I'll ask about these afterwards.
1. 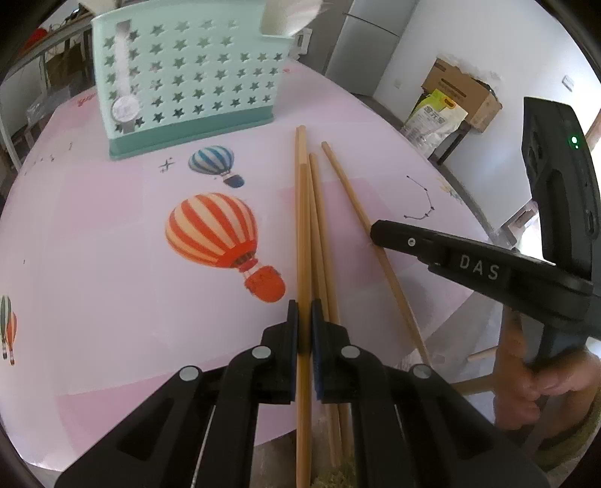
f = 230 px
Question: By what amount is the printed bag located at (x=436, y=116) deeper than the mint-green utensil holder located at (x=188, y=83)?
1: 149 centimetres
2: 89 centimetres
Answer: 2: 89 centimetres

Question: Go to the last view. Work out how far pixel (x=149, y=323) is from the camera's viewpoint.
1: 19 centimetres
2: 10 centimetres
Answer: 2: 10 centimetres

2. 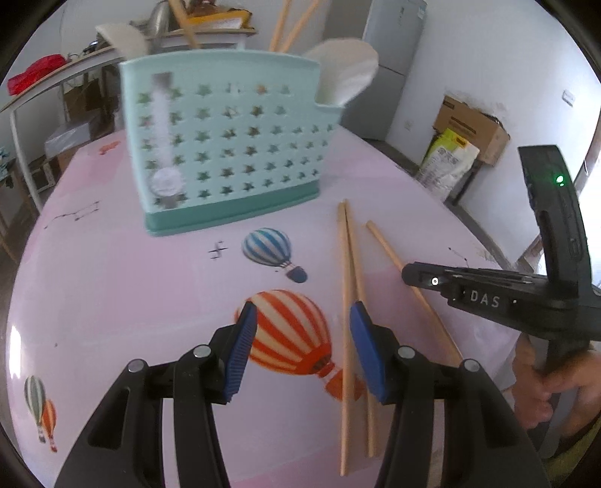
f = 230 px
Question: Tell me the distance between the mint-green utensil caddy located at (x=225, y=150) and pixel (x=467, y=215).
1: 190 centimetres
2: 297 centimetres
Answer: 1: 190 centimetres

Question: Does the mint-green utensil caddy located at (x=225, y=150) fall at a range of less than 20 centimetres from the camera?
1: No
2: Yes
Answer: 2: Yes

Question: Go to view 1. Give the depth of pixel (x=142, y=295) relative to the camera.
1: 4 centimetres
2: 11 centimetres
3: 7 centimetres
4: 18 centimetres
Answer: 2: 11 centimetres

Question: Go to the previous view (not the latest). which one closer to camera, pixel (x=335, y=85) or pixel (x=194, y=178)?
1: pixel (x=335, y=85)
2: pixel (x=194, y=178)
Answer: 2: pixel (x=194, y=178)

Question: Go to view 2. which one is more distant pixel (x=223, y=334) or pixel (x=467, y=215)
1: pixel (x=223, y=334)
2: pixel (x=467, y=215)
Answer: 2: pixel (x=467, y=215)

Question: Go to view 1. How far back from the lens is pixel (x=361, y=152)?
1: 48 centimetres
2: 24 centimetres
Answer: 2: 24 centimetres

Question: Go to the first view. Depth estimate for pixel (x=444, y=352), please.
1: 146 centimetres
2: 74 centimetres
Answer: 2: 74 centimetres

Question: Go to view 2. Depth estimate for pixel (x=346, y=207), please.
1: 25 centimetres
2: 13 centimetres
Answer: 1: 25 centimetres

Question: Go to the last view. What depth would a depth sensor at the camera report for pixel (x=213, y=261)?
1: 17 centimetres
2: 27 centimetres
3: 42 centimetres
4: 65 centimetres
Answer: 1: 17 centimetres

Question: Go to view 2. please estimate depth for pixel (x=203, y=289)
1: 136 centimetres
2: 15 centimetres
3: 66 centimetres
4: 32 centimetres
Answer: 2: 15 centimetres

